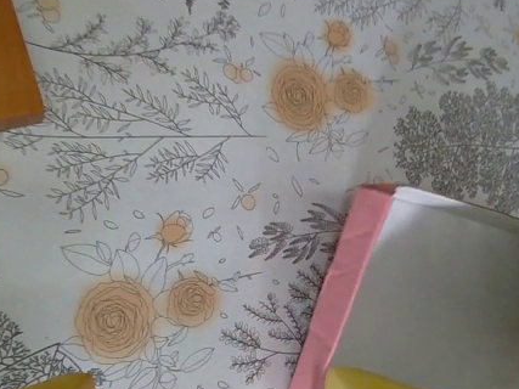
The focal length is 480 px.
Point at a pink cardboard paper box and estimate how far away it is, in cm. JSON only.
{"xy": [447, 296], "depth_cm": 29.0}
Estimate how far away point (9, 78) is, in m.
0.212
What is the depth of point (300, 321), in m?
0.278
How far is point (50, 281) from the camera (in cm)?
22.7
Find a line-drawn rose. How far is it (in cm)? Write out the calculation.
Pixel: (116, 314)
Opposite edges: (115, 281), (115, 360)
Size in the image = 360 − 281 = 79 px
Actual size ≈ 3.9 cm
Distance = focal length × actual size / size in the image = 480 × 3.9 / 79 = 23.7 cm
